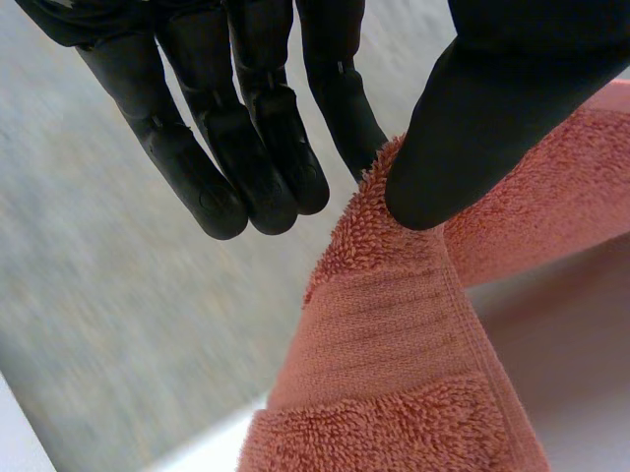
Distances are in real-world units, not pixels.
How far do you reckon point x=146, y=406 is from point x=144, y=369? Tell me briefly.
Approximately 4.9 cm.
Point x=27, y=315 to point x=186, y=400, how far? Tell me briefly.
Around 22.7 cm, point to point.
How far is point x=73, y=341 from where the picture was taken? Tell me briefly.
Estimated at 49.0 cm.
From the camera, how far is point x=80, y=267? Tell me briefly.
Roughly 49.6 cm from the viewpoint.
